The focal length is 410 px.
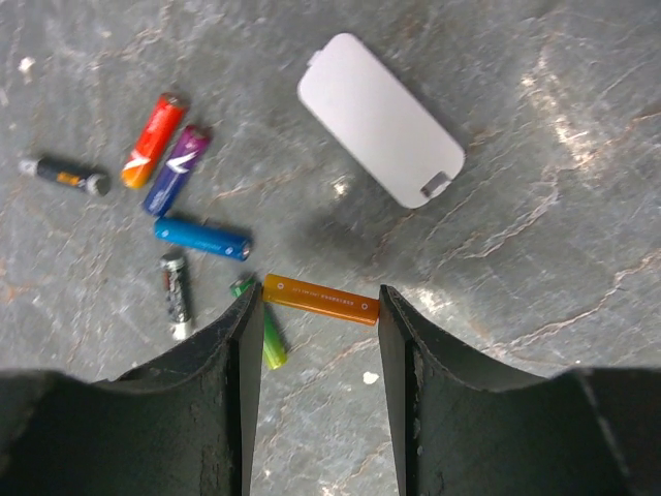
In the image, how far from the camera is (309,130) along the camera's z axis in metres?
0.148

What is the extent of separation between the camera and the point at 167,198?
0.554 ft

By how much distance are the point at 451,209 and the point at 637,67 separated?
65 millimetres

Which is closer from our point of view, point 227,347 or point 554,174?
point 227,347

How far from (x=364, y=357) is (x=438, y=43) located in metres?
0.125

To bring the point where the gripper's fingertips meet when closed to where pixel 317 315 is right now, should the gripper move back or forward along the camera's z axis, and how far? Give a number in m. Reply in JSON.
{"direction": "forward", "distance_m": 0.028}

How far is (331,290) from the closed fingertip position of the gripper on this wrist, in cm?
0.5

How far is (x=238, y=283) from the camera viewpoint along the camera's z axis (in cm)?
17.6

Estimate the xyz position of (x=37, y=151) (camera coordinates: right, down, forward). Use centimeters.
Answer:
(-13.8, -4.6, 18.9)

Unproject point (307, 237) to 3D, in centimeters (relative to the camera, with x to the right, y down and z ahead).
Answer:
(-0.9, -0.5, 16.5)

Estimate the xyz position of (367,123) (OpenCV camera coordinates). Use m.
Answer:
(0.013, -0.042, 0.137)

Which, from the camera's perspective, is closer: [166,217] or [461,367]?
[461,367]

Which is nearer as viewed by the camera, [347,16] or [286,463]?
[347,16]

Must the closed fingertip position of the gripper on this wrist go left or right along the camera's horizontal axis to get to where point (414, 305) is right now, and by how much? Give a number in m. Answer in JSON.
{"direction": "right", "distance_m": 0.037}

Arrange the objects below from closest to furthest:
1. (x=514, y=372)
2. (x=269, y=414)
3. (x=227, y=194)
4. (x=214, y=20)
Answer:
(x=514, y=372) → (x=214, y=20) → (x=227, y=194) → (x=269, y=414)

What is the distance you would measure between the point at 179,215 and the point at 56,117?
7.1 cm

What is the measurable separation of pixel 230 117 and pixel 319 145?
37 mm

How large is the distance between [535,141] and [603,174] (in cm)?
2.3

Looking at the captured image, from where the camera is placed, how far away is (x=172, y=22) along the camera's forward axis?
0.148 m

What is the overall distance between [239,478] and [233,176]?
0.360ft

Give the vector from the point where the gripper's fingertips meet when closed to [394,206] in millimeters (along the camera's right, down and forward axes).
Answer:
(26, -34, 0)

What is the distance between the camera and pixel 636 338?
0.464 feet

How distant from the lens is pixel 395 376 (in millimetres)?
116

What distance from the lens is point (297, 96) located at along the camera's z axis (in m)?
0.145

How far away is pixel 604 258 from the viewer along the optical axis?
13.5cm

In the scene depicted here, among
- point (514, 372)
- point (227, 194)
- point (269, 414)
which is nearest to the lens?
point (514, 372)

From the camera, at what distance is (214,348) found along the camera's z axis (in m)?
0.091
